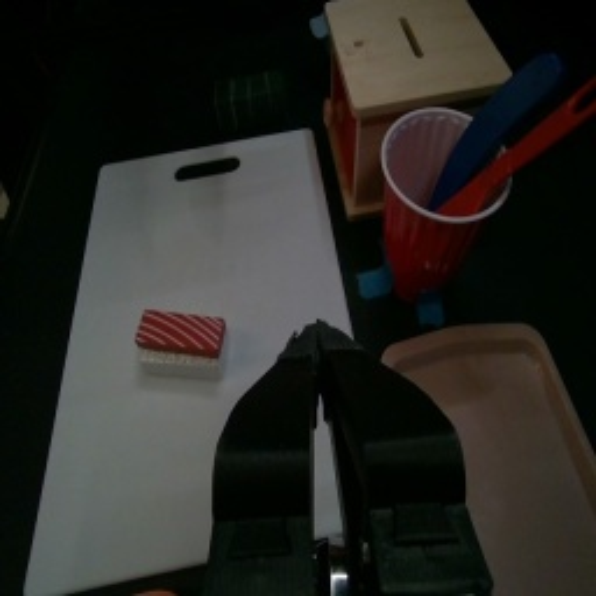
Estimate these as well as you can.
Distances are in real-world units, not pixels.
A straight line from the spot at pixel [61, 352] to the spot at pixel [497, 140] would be 40.3 cm long.
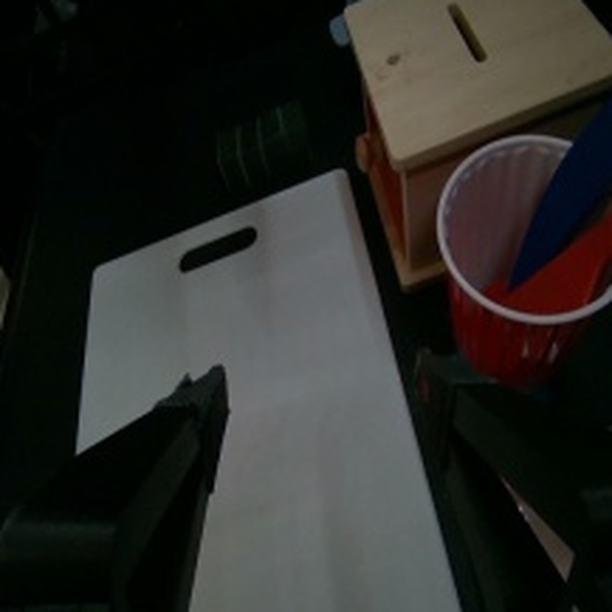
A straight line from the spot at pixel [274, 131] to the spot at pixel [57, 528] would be 42.5 cm long.
